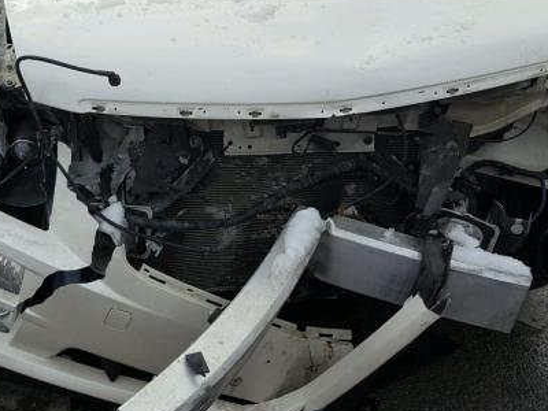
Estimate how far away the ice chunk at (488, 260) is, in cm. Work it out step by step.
Opposite edges: (447, 238), (528, 267)
Actual span ~ 20.9 cm
Span in the image = sqrt((528 - 447)**2 + (267 - 238)**2) = 86 px
Focal length ~ 880 px
Depth = focal length * actual span / span in the image = 880 * 20.9 / 86 = 213.9 cm
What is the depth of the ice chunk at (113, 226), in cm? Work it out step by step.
Opposite edges: (120, 201), (114, 244)
Actual span ~ 10.6 cm
Span in the image = sqrt((120 - 114)**2 + (244 - 201)**2) = 43 px
Depth = focal length * actual span / span in the image = 880 * 10.6 / 43 = 216.9 cm
